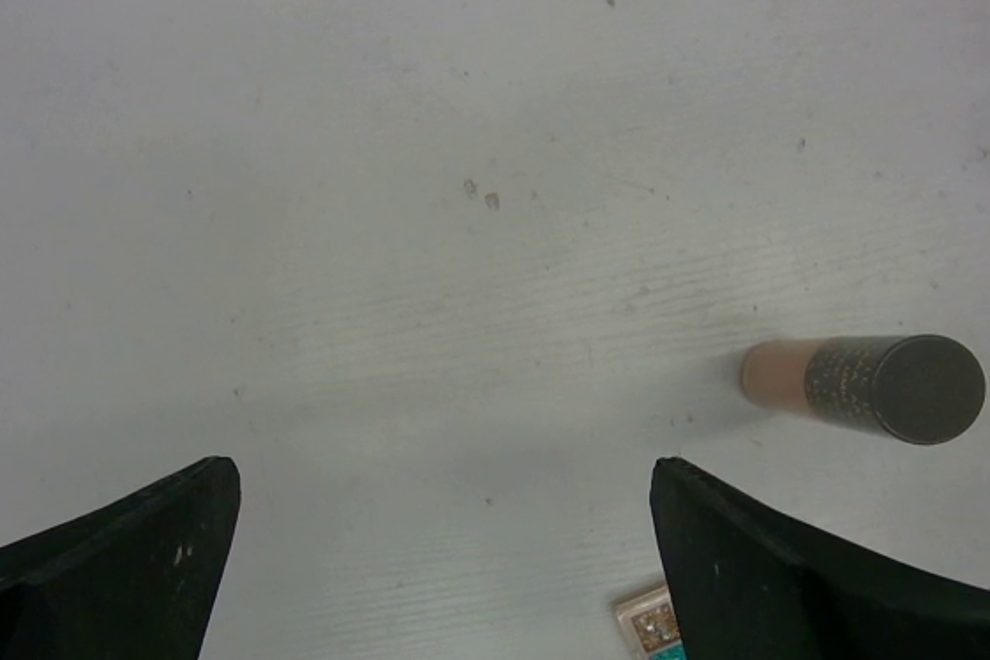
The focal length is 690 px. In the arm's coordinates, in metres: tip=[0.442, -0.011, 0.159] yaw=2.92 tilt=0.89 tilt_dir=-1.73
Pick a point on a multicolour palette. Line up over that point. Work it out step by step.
Multicolour palette: at (646, 616)
Spot straight below the gripper: (482, 432)
Error right in the image ~ 0.072 m
Error up in the image ~ -0.081 m
Image right, in the arm's axes = (cos(yaw), sin(yaw)) = (cos(2.92), sin(2.92)) = (-0.976, 0.220)
Image up, in the arm's axes = (-sin(yaw), cos(yaw)) = (-0.220, -0.976)
Move = error right * image right + error up * image up = 0.072 * (-0.976, 0.220) + (-0.081) * (-0.220, -0.976) = (-0.052, 0.095) m
New position = tip + move = (0.442, -0.011) + (-0.052, 0.095) = (0.390, 0.084) m
Length of the move = sqrt((-0.052)**2 + 0.095**2) = 0.108 m
Lined up before moving (within 0.02 m)? 0.108 >= 0.02, so no
